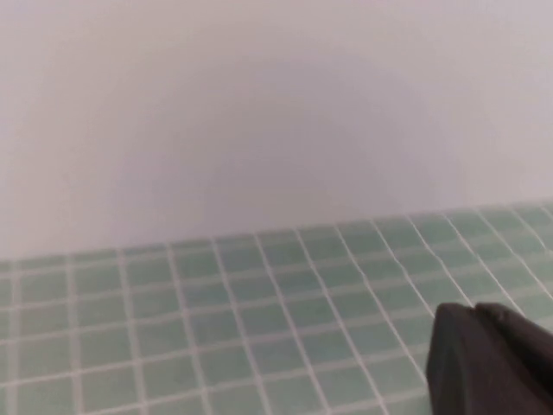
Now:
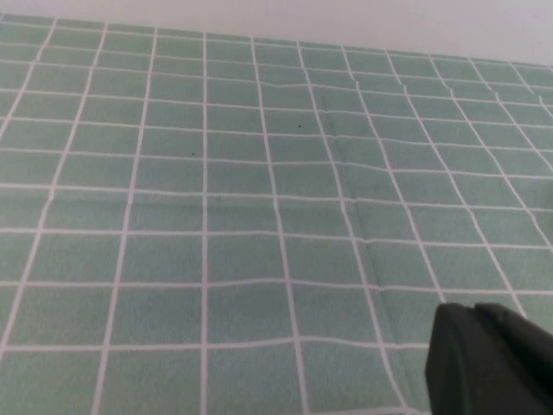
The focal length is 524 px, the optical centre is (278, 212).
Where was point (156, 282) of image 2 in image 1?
out of view
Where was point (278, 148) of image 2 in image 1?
out of view
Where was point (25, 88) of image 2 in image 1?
out of view
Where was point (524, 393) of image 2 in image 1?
on the gripper
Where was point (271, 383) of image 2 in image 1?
out of view
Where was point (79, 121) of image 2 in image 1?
out of view
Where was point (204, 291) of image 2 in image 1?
out of view
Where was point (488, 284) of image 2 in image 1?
out of view
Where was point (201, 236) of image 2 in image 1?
out of view
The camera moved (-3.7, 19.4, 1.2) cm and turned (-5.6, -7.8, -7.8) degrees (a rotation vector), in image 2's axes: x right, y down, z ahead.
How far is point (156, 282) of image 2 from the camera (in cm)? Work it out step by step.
Match in image 1: out of view, so can't triangulate
Estimated depth ≈ 30.1 cm
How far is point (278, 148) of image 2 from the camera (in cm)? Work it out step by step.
Match in image 1: out of view, so can't triangulate
Estimated depth ≈ 41.6 cm
